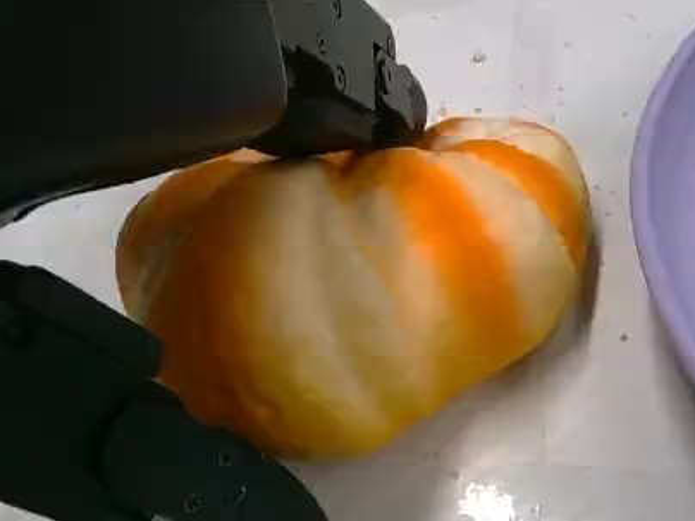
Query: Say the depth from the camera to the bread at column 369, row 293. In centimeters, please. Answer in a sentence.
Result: The bread at column 369, row 293 appears at a camera distance of 12.2cm.
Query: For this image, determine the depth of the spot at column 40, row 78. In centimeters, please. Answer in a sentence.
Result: Relative to the camera, the spot at column 40, row 78 sits at a depth of 6.3cm.
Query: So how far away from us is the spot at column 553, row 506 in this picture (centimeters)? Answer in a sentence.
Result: The range from the camera to the spot at column 553, row 506 is 12.6cm.
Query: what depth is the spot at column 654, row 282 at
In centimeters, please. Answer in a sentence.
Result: Seen from the camera, the spot at column 654, row 282 lies at a depth of 12.6cm.
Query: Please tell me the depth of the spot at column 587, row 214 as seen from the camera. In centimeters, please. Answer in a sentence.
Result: The spot at column 587, row 214 appears at a camera distance of 15.5cm.
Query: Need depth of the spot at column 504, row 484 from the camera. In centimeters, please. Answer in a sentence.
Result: The camera sees the spot at column 504, row 484 at a depth of 13.1cm.
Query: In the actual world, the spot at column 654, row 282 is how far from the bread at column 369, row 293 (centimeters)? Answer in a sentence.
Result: A string stretched from the spot at column 654, row 282 to the bread at column 369, row 293 would measure 5.2cm.
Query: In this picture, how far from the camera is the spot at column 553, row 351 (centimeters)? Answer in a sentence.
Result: The depth of the spot at column 553, row 351 is 14.8cm.
